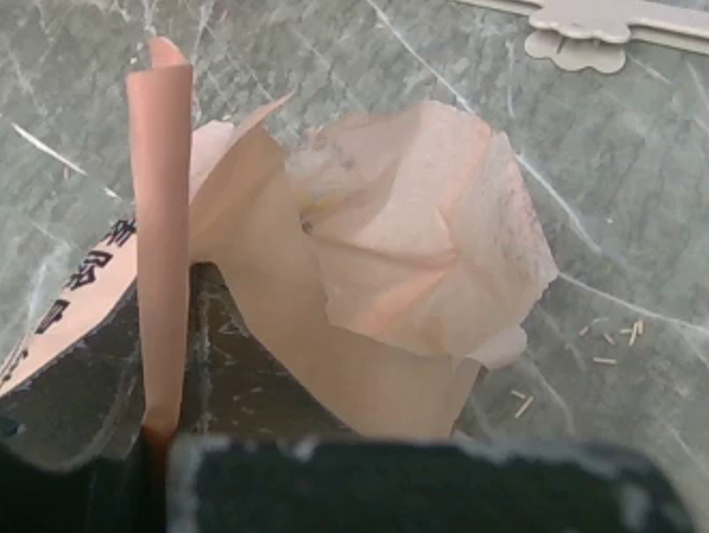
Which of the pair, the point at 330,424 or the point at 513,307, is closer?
the point at 330,424

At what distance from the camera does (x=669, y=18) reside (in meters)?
0.407

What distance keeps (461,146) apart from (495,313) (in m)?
0.046

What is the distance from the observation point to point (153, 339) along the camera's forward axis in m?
0.100

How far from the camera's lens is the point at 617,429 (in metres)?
0.339

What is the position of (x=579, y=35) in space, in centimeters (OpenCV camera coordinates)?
(10.3, -10.7, 39.6)

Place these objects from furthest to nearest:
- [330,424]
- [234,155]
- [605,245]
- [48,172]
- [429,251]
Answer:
[48,172] → [605,245] → [429,251] → [234,155] → [330,424]

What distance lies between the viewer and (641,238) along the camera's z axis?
0.370 meters

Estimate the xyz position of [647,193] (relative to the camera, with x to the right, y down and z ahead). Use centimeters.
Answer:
(12.4, -3.2, 37.9)

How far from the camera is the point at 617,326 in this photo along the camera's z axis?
0.356 meters

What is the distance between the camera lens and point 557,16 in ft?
1.332

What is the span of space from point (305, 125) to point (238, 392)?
33.8 cm

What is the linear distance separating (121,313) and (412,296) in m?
0.085

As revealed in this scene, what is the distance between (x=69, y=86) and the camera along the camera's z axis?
0.445 meters

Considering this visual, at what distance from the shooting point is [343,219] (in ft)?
0.632

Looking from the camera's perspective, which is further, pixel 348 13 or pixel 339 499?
pixel 348 13

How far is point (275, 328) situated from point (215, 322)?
43mm

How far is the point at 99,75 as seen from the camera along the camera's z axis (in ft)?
1.463

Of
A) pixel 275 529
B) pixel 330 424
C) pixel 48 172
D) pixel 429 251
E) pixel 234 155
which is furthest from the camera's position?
pixel 48 172

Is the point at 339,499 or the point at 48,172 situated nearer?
the point at 339,499

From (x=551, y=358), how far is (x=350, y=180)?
0.179m

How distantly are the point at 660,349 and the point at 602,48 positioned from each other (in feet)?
0.487

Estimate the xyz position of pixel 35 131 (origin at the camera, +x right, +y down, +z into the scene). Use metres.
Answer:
(-0.174, -0.073, 0.434)
